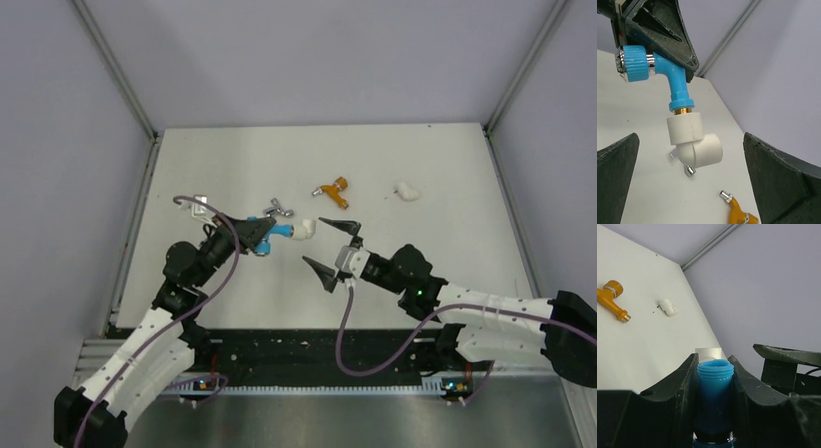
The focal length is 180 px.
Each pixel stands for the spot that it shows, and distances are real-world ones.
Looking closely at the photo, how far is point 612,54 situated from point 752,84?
542 millimetres

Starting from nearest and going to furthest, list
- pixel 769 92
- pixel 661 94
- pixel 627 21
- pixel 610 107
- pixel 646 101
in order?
pixel 627 21
pixel 610 107
pixel 646 101
pixel 661 94
pixel 769 92

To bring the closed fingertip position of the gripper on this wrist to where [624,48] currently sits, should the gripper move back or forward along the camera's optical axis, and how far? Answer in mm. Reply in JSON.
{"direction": "forward", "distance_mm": 25}

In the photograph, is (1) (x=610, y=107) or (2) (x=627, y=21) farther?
(1) (x=610, y=107)

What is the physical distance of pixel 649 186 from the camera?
364 millimetres

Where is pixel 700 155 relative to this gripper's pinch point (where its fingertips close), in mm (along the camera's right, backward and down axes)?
(6, -32, 22)

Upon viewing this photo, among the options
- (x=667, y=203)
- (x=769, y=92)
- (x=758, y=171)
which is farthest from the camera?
(x=769, y=92)

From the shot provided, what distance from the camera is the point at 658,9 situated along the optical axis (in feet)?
0.622

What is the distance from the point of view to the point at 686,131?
0.589ft

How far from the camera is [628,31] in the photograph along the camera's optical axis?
171 mm

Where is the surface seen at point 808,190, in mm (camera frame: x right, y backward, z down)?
(36, -68, 29)

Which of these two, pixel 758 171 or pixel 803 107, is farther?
pixel 803 107

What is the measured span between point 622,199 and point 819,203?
0.108m

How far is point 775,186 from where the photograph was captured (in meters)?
0.095

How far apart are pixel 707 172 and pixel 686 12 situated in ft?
1.909

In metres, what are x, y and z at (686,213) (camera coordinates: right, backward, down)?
(-0.046, -0.375, 0.213)

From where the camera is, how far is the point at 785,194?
8.5 centimetres

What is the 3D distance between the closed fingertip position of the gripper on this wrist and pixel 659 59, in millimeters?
93

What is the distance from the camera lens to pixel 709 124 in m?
0.661

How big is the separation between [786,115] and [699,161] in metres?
0.571

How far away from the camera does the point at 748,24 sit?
2.647ft

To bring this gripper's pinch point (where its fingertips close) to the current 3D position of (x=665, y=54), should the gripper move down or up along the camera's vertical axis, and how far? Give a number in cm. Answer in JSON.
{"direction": "up", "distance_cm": 8.0}

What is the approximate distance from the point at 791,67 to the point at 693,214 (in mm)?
578

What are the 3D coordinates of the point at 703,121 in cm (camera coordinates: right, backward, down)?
(-2.0, -65.1, 3.4)

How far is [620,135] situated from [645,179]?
115mm

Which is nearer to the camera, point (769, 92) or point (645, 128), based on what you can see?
point (645, 128)

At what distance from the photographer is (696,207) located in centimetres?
39.9
